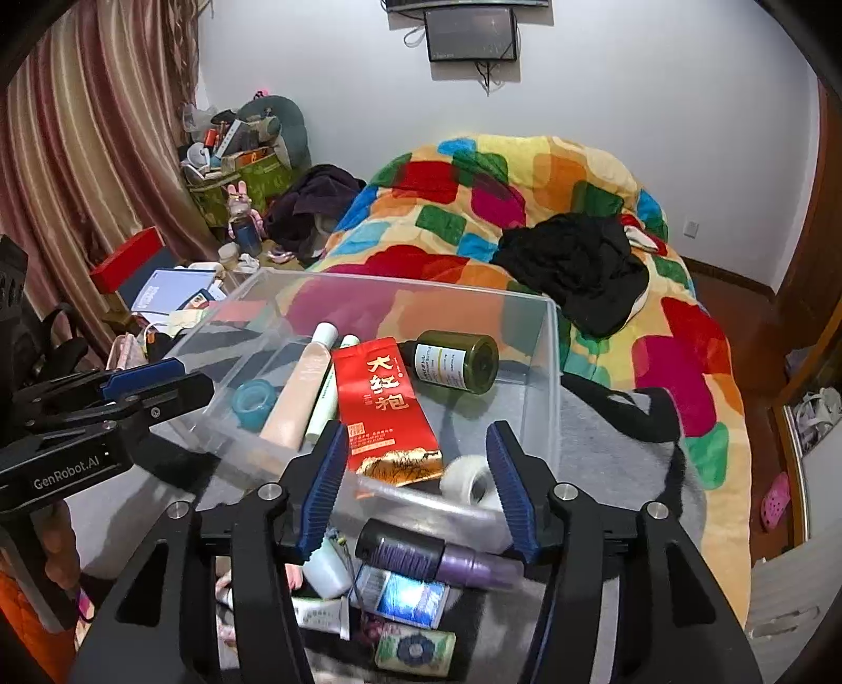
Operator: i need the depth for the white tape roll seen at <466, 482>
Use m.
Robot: 0.168 m
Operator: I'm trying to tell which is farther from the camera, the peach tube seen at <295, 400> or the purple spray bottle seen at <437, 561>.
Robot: the peach tube
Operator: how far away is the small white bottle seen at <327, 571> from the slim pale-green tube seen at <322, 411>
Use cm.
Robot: 11.2 cm
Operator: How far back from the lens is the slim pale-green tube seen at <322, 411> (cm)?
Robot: 22.1 cm
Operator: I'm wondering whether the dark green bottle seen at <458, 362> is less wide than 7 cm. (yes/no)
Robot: yes
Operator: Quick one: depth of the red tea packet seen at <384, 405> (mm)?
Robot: 220 mm
